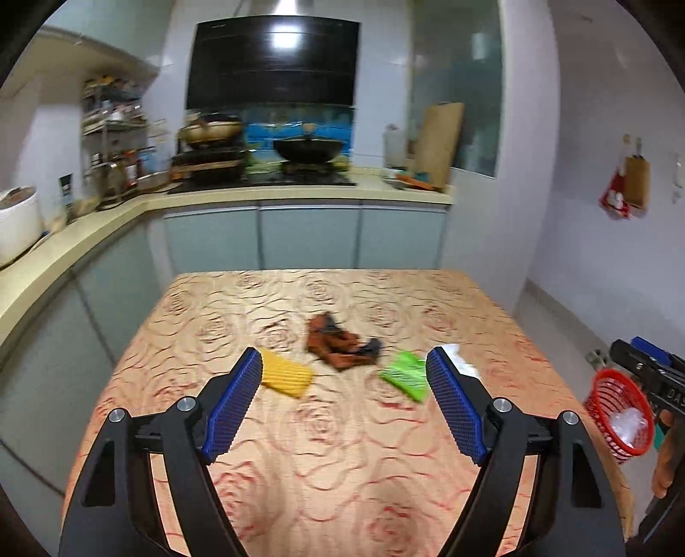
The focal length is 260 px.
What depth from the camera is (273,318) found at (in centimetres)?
39.3

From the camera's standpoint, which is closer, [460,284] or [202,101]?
[460,284]

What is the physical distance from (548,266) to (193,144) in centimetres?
254.2

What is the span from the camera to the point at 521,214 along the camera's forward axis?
2.517 ft

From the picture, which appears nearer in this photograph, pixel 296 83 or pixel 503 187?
pixel 503 187

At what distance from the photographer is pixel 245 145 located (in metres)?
1.17

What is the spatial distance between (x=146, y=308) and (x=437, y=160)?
126.3cm

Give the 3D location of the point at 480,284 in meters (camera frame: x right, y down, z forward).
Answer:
(0.512, 0.000, 0.881)

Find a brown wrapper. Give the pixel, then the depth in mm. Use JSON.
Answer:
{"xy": [341, 345], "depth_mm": 300}

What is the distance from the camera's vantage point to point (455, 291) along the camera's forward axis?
50.0 cm

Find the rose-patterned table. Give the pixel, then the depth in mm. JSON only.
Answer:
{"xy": [343, 471], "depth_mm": 197}

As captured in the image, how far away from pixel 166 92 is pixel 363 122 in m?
1.11

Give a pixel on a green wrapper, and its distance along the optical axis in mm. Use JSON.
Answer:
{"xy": [405, 375], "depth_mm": 280}

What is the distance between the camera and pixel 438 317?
0.42 meters

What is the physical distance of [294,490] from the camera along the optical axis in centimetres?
17.6

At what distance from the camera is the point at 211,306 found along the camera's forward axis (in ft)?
1.33

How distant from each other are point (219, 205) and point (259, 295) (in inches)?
21.06

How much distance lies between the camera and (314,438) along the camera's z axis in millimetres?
228

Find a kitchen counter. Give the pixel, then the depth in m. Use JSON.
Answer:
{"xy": [300, 193], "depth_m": 0.851}

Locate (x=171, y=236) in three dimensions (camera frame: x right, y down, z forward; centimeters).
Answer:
(-62.0, -17.5, 79.9)
